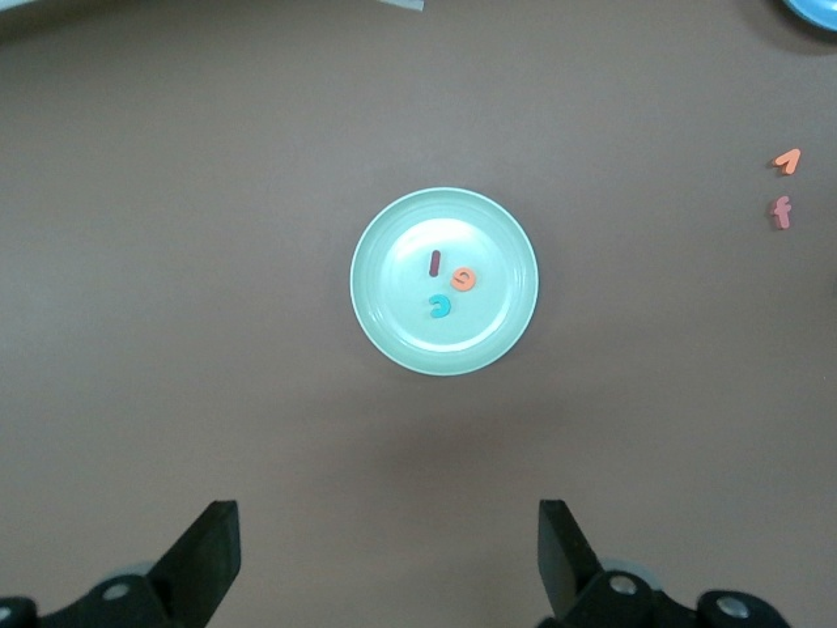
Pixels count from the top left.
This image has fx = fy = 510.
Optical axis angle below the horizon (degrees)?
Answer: 84
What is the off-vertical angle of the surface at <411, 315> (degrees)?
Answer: 89
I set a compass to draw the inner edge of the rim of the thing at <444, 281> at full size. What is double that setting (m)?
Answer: 0.185
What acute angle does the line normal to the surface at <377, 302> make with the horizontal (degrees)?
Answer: 64
